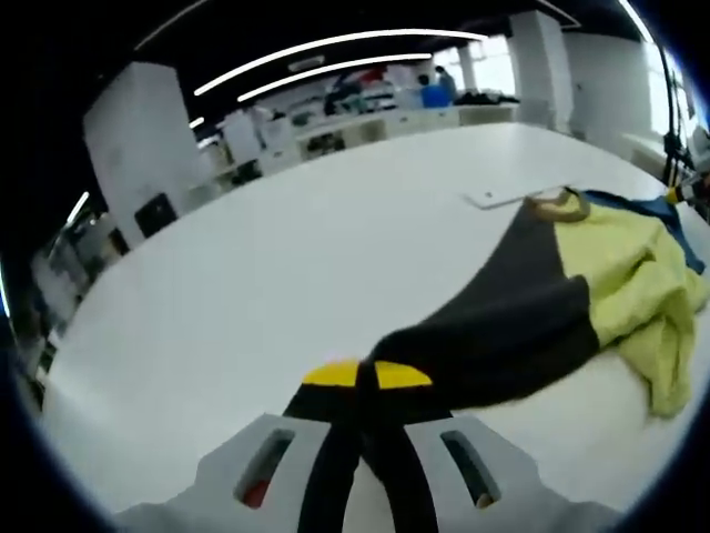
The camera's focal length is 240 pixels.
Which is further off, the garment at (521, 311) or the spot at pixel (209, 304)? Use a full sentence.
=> Seen from the camera, of the garment at (521, 311) and the spot at pixel (209, 304) the further one is the spot at pixel (209, 304).
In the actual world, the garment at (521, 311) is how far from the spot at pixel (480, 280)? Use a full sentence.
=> Measured in 3D, the distance from the garment at (521, 311) to the spot at pixel (480, 280) is 5.2 cm.
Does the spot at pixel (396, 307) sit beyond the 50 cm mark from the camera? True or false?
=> False
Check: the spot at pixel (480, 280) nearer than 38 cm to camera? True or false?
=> True
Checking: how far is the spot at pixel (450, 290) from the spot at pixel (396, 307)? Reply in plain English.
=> Straight-line distance, the spot at pixel (450, 290) to the spot at pixel (396, 307): 4.7 cm.
